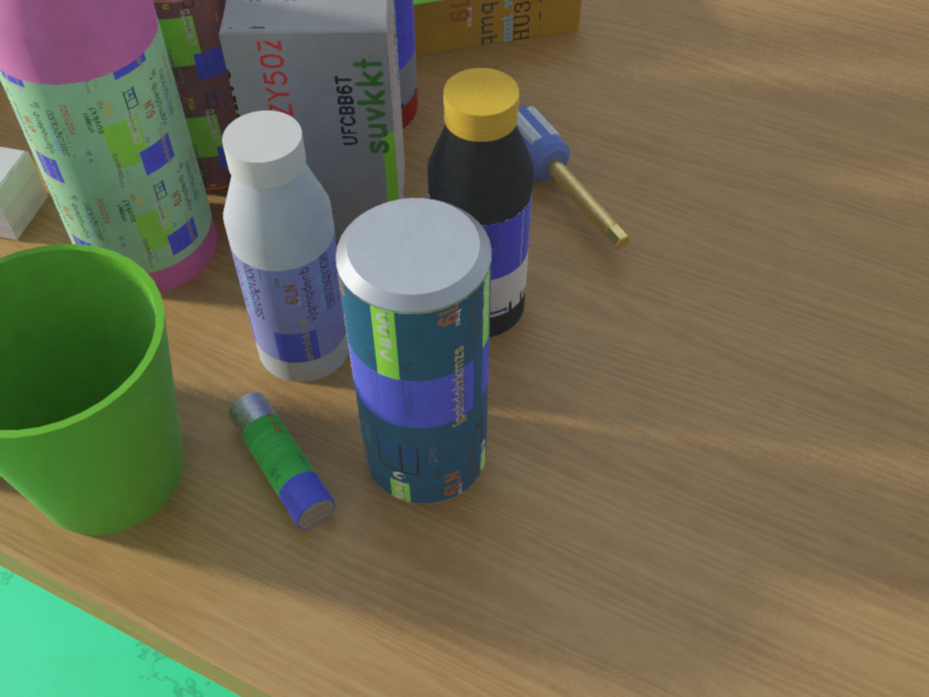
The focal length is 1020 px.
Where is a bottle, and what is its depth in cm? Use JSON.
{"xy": [284, 248], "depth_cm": 40.4}
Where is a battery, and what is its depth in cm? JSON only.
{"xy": [281, 460], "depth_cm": 42.6}
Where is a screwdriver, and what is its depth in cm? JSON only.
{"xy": [553, 168], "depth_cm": 53.9}
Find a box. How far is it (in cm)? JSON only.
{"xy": [326, 90], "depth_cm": 45.3}
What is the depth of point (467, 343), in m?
0.355
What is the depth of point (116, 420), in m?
0.361
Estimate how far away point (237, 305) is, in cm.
50.3
